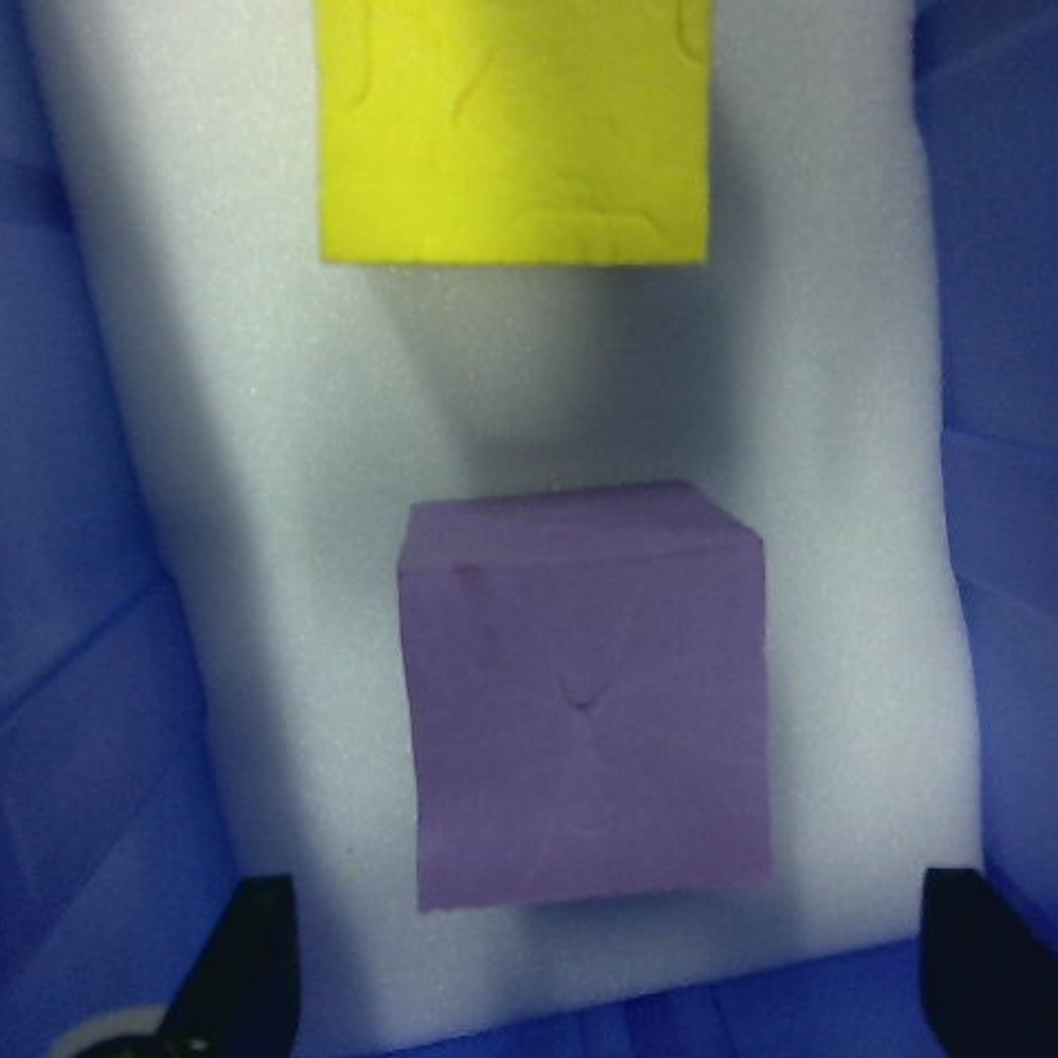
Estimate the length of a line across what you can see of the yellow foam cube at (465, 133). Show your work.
Actual size ~ 5.6 cm
Opposite edges: (320, 133), (708, 133)
Apparent size = 708 - 320 = 388 px
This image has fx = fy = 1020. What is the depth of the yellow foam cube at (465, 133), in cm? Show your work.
Distance = focal length * actual size / apparent size = 1020 * 5.6 / 388 = 14.7 cm
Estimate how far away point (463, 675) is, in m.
0.16
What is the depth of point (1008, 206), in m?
0.18
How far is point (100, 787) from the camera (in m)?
0.18
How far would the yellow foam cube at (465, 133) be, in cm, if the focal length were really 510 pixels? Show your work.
Distance = focal length * actual size / apparent size = 510 * 5.6 / 388 = 7.4 cm
